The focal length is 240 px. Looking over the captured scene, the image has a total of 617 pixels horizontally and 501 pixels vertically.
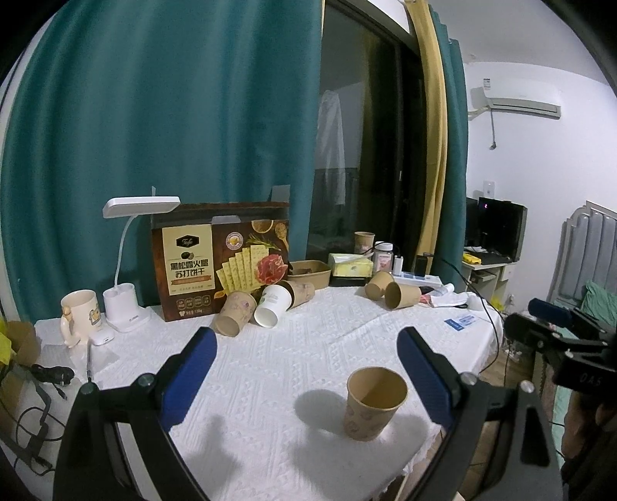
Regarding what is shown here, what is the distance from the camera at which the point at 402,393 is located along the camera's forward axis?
229 mm

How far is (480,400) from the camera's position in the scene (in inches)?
2.07

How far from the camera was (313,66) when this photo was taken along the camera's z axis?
50.7cm

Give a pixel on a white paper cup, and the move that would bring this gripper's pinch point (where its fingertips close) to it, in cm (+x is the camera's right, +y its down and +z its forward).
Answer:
[272,306], offset (-7.0, 5.7, 35.9)

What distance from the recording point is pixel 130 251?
482 millimetres

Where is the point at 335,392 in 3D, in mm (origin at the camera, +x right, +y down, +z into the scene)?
(46, 200, 323)

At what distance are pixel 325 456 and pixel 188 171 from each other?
2.066ft

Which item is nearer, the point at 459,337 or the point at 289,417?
the point at 289,417

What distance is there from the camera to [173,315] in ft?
1.54

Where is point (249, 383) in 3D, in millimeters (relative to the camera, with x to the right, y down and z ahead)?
(-88, 190, 330)

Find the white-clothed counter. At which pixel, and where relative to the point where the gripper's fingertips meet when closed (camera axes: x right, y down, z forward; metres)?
[292, 358], offset (-0.023, 0.138, 0.272)

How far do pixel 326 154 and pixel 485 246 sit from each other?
1.46 meters

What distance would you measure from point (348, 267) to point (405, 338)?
24.03 inches

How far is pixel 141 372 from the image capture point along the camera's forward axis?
0.976ft

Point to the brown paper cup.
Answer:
(376, 403)

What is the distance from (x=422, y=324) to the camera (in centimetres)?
51.1

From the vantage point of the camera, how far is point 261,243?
0.56 m

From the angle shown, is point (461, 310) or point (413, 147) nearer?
point (461, 310)

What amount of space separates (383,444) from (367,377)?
100 mm

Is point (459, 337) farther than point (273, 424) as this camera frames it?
Yes
